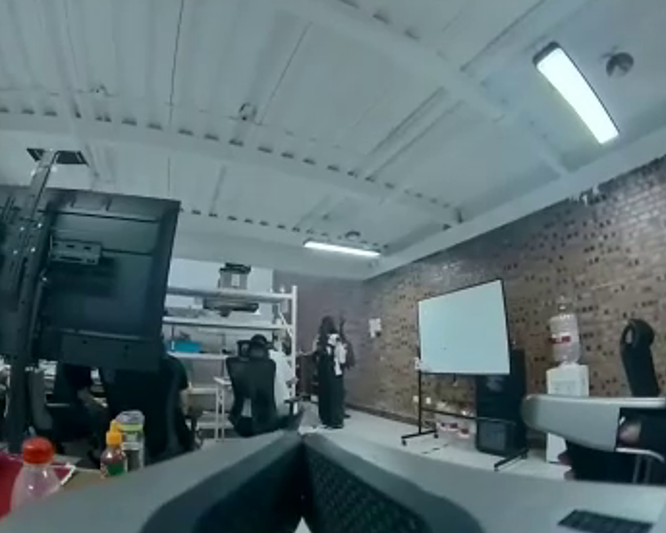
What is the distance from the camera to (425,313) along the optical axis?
4143mm

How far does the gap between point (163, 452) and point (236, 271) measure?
3.201 m

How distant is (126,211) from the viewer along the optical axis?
1195 millimetres

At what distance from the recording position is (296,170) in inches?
134.40

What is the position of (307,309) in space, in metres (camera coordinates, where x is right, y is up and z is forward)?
(-0.574, -1.006, 6.649)

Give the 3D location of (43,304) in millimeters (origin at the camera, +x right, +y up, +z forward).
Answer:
(-1219, -143, 886)

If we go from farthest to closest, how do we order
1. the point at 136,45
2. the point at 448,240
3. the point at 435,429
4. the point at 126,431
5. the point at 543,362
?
the point at 448,240, the point at 435,429, the point at 543,362, the point at 136,45, the point at 126,431

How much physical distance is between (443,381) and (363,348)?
2.584 meters

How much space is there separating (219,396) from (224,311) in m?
1.485

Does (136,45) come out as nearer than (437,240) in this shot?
Yes

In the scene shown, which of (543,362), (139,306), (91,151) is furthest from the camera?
(543,362)

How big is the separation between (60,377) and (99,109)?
2.565 metres

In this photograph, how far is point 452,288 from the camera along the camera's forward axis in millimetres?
4638

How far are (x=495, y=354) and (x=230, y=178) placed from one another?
3968 mm

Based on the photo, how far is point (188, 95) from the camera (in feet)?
7.582

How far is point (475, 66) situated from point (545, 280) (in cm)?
267.2

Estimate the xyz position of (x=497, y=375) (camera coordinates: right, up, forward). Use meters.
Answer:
(1.903, -1.220, 3.018)

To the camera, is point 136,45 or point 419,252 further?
point 419,252

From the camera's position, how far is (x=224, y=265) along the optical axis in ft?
14.807

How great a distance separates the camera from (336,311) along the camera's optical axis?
728.4 centimetres

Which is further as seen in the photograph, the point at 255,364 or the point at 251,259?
the point at 251,259

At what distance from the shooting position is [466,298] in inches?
140.35

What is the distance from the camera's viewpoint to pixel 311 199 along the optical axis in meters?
4.404
